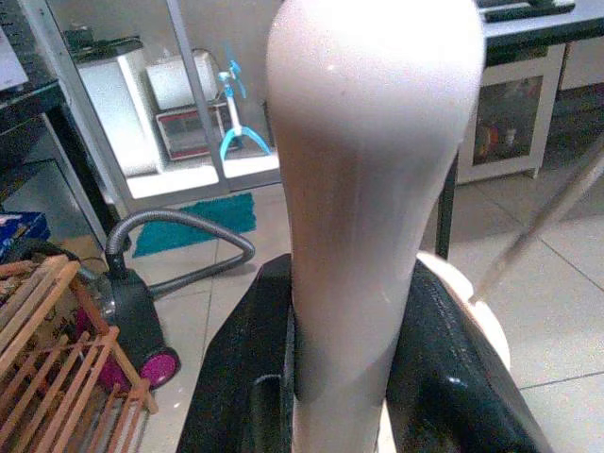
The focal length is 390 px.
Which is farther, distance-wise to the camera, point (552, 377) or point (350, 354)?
point (552, 377)

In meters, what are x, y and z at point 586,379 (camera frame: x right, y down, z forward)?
(0.619, 0.336, 0.834)

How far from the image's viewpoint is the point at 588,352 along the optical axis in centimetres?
87.9

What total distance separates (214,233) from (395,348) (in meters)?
1.05

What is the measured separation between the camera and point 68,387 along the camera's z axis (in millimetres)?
789

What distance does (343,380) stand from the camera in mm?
72

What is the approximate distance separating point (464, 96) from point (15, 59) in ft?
4.25

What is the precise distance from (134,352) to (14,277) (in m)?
0.36

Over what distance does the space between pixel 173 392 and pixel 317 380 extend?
1.06 m

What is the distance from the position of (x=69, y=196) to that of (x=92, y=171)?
0.389 feet

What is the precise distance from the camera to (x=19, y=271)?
27.18 inches

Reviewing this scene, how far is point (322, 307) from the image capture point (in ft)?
0.21

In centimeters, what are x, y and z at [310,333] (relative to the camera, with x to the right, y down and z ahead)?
(0.1, 1.9, 6.7)

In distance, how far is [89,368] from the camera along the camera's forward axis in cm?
78.3

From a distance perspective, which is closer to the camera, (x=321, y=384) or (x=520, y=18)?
(x=321, y=384)

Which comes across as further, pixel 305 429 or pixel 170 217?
pixel 170 217

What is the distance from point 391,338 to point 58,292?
0.79 metres

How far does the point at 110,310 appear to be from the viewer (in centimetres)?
90.7

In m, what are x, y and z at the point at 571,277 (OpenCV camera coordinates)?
(0.747, 0.143, 1.062)

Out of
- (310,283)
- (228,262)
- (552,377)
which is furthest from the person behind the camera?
(228,262)

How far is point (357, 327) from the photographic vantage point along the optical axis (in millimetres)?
64

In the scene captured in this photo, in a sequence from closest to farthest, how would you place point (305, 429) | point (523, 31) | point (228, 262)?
point (305, 429)
point (523, 31)
point (228, 262)

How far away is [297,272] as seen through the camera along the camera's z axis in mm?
64
